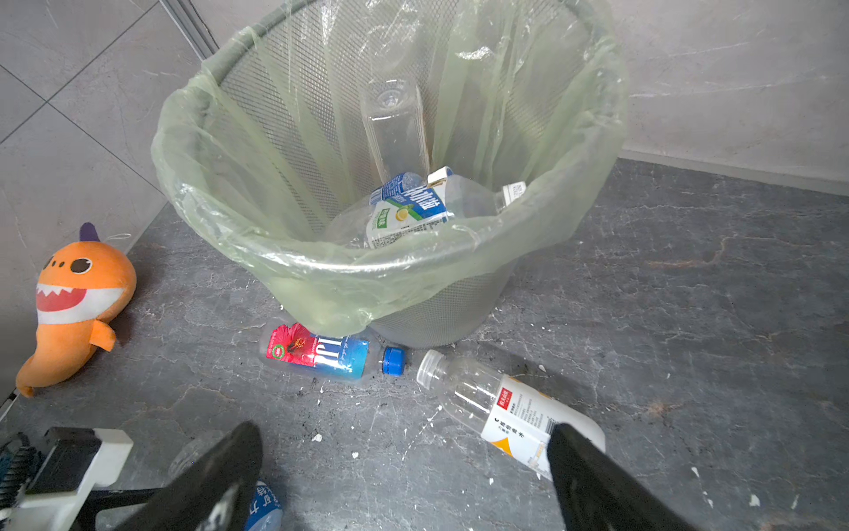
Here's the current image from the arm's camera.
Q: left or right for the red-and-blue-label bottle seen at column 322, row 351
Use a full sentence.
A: To reach the red-and-blue-label bottle seen at column 322, row 351, the hand has to go left.
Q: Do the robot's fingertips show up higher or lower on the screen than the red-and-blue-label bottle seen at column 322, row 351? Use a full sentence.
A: The robot's fingertips are lower in the picture.
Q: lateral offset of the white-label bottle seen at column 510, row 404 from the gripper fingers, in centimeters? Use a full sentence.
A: The side offset from the fingertips to the white-label bottle seen at column 510, row 404 works out to 9.8 cm to the right.
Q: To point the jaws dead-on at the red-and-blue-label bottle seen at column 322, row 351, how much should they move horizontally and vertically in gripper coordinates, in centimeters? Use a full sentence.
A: The alignment correction needed for the red-and-blue-label bottle seen at column 322, row 351 in the gripper frame is 10.2 cm to the left and 14.7 cm down.
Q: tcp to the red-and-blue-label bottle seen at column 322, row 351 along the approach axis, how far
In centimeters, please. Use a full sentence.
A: The forward offset of the red-and-blue-label bottle seen at column 322, row 351 from the gripper's fingertips along the gripper's pointing direction is 20.1 cm.
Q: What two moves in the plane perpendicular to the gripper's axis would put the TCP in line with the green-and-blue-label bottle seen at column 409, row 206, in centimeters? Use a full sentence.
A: To center the green-and-blue-label bottle seen at column 409, row 206 on the tool axis, the gripper moves 0.3 cm to the left and 2.0 cm up.
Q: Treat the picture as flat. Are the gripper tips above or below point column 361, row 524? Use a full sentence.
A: The gripper tips appear above point column 361, row 524 in the picture.
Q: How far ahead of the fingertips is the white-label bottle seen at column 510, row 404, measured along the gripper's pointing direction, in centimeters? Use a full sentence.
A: Projected onto the approach axis, the distance from the fingertips to the white-label bottle seen at column 510, row 404 comes to 14.4 cm.
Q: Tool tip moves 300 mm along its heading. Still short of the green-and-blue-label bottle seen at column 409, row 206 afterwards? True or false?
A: false
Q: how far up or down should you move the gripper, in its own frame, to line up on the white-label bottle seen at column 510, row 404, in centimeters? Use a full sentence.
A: The gripper's vertical error to the white-label bottle seen at column 510, row 404, expressed in its own frame, is 15.7 cm down.
